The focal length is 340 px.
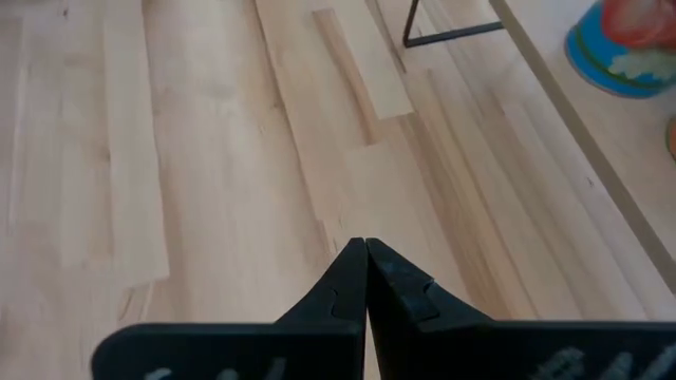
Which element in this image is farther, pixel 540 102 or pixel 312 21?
pixel 312 21

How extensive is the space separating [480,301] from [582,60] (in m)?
0.20

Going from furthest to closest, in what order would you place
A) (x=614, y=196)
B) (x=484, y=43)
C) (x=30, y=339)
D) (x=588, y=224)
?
(x=484, y=43)
(x=588, y=224)
(x=30, y=339)
(x=614, y=196)

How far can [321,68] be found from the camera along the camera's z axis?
39.5cm

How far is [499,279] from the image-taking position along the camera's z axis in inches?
12.14

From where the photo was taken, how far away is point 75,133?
355mm

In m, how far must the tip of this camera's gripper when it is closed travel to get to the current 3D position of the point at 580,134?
0.17

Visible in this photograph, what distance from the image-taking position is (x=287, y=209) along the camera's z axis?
32.8 centimetres

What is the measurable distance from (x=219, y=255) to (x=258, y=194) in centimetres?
6.7

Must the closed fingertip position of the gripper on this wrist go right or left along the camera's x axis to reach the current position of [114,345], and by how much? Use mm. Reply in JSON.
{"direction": "left", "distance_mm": 34}

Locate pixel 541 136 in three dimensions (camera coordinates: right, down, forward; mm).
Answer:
(220, -60, 367)

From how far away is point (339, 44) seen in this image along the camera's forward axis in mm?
409

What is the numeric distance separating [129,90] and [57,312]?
0.23 m

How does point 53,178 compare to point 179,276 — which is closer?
point 179,276

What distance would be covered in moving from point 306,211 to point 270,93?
0.14 m

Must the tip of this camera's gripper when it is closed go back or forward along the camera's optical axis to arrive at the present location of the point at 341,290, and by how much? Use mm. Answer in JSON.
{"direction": "back", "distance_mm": 38}

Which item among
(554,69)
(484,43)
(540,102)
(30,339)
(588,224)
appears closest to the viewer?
(554,69)

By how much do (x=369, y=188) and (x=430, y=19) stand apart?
0.25m

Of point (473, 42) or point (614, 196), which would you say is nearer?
point (614, 196)

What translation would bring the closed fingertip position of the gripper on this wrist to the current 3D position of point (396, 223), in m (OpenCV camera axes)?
(0.046, 0.010, 0.216)

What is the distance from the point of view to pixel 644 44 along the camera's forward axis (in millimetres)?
179

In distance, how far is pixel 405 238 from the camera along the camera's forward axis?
0.32 m

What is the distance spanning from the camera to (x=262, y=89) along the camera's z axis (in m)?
0.38

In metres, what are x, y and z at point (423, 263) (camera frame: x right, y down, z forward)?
(0.078, 0.064, 0.312)

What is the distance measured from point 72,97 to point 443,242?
0.42 metres

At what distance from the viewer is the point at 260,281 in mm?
302

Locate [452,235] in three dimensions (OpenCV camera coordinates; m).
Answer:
(0.109, 0.040, 0.322)
